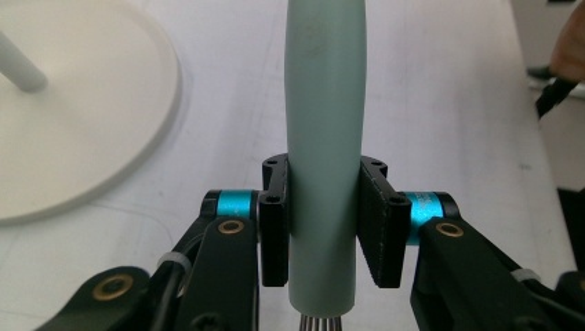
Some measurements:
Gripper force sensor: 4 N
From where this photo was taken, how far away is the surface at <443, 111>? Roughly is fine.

~10 inches

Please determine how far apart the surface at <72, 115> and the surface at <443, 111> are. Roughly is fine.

~11 inches

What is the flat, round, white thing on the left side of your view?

It looks like a round base with a white rod rising from it.

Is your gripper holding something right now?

Yes, it is.

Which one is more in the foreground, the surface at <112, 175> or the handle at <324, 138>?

the handle at <324, 138>

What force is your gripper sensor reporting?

The gripper force sensor is reporting 4 N.

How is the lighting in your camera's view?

The lighting is rather dim and soft, with no harsh glare on the table.

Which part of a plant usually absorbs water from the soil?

The roots usually absorb water from the soil.

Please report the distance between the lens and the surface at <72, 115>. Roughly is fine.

~8 inches

